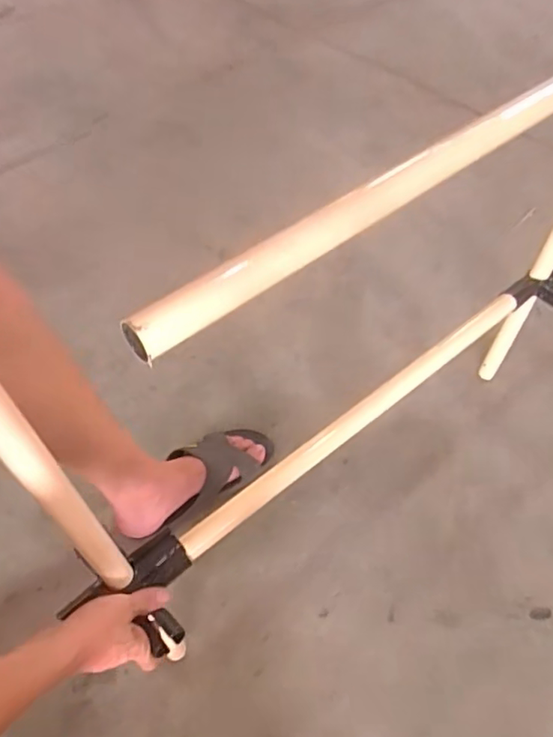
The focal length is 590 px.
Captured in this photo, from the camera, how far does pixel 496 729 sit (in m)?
0.700

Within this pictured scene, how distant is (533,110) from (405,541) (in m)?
0.565

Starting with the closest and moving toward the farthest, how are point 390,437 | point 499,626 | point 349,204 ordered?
point 349,204
point 499,626
point 390,437

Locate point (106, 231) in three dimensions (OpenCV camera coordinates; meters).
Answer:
(-0.373, -0.294, 1.280)

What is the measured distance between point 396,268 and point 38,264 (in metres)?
0.740

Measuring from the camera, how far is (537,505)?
0.903m

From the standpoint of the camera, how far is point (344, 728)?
709 mm

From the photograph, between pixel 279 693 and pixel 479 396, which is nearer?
pixel 279 693

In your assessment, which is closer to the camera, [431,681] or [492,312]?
[431,681]

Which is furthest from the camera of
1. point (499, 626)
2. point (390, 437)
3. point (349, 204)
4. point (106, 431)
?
point (390, 437)

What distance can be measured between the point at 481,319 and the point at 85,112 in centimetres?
119.7

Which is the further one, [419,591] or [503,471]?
[503,471]

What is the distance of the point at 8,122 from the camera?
4.783 feet

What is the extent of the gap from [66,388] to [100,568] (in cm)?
21.5

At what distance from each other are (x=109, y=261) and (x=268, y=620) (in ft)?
2.637

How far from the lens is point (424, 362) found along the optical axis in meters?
0.761

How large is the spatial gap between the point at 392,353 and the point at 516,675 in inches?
21.91

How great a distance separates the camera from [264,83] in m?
1.746

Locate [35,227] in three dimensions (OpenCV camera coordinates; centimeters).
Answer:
(-53.7, -30.9, 130.1)

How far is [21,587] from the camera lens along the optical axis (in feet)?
2.598

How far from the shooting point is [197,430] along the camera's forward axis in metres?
0.923

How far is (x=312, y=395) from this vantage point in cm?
103.5

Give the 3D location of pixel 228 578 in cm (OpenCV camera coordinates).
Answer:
(-6.7, 28.7, 79.1)
